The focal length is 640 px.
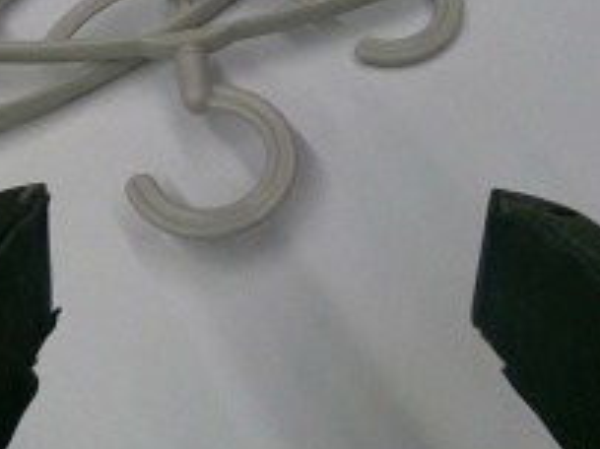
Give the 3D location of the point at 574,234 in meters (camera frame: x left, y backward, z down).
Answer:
(-0.035, -0.089, 0.001)

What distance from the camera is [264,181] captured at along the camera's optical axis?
9.25 inches

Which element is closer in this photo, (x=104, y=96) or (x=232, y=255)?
(x=232, y=255)

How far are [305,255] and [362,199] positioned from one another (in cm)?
3.1

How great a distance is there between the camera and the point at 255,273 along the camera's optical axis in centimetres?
23.5

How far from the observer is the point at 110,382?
21.7 cm

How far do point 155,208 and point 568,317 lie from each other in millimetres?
168

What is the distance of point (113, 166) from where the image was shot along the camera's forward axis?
253 mm

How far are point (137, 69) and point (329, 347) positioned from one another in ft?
0.477

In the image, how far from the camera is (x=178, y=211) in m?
0.229

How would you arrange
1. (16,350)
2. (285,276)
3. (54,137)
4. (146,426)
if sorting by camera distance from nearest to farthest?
(16,350), (146,426), (285,276), (54,137)

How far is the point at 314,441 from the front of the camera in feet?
0.693

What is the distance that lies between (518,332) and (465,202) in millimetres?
158

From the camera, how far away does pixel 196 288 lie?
0.761 feet

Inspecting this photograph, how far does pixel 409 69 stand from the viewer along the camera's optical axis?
0.275m

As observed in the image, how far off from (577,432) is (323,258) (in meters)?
0.155

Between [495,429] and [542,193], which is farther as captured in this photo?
[542,193]

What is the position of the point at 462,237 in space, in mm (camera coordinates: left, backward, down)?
(-57, -243, 4)

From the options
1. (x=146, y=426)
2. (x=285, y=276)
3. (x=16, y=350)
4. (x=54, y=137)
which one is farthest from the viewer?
(x=54, y=137)

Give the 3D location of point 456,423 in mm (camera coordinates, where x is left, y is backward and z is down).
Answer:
(-47, -215, 62)

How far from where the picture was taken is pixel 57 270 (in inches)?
9.20

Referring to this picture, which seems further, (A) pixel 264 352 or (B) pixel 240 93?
(B) pixel 240 93

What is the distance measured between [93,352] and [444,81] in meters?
0.176
